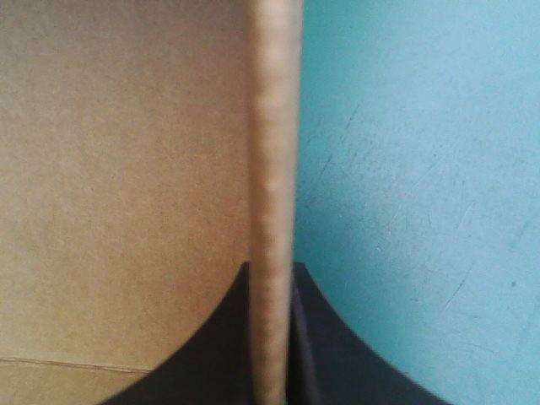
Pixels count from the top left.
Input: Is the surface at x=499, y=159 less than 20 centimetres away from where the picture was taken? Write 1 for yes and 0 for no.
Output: 0
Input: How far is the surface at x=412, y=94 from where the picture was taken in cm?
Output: 37.3 centimetres.
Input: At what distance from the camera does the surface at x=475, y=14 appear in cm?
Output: 37.1 centimetres.
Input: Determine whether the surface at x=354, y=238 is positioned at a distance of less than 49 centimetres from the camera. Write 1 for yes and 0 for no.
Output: 1
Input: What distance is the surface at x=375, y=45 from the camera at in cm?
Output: 38.9 centimetres.
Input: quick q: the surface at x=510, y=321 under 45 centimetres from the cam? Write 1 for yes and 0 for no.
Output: 1
